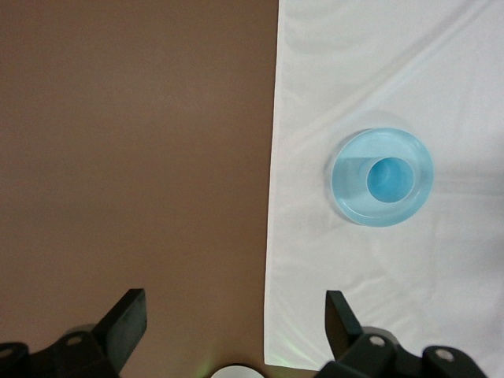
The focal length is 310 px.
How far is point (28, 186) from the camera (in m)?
0.611
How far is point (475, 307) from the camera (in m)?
0.608
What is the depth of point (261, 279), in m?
0.624
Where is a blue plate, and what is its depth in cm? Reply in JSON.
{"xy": [382, 177], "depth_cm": 54.5}
